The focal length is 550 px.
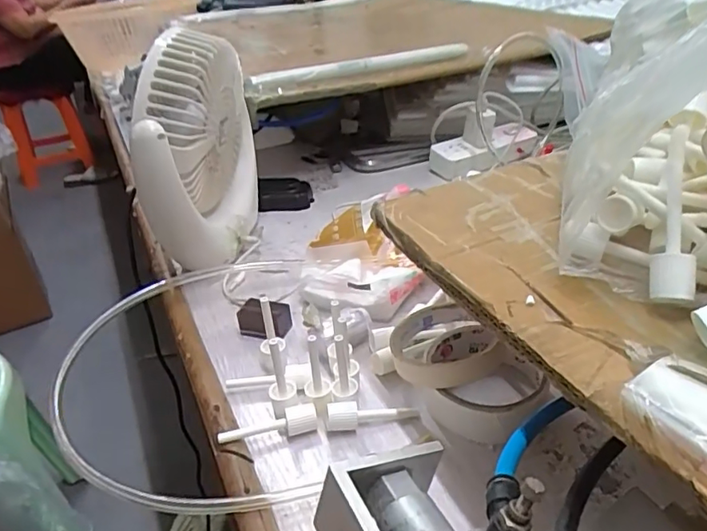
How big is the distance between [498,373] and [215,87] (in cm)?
34.5

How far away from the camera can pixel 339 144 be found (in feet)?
2.814

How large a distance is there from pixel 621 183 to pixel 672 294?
0.196 ft

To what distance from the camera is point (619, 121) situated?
24.0 centimetres

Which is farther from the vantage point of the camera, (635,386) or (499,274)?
(499,274)

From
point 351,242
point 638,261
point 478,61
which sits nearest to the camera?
point 638,261

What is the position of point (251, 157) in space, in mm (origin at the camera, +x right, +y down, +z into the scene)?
(-116, -123, 629)

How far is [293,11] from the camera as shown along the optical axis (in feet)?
4.102

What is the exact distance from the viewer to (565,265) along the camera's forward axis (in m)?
0.260

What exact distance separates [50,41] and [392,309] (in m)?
2.555

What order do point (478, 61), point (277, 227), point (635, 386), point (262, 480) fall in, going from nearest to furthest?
point (635, 386)
point (262, 480)
point (277, 227)
point (478, 61)

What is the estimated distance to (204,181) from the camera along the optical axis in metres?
0.524

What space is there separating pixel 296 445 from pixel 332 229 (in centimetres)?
21.3

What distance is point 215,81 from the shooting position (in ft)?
1.629

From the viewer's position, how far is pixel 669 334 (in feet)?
0.753

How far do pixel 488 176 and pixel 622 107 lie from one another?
14.3 cm

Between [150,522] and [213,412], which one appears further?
[150,522]

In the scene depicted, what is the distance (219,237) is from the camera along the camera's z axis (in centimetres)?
56.6

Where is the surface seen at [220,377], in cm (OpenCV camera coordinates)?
(-10.1, 8.5, 42.5)

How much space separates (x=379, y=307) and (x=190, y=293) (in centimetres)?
18.7

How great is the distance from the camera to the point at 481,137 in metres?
0.705

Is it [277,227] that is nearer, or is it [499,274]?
[499,274]

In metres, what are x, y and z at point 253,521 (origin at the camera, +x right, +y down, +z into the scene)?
(-0.057, 0.146, 0.315)
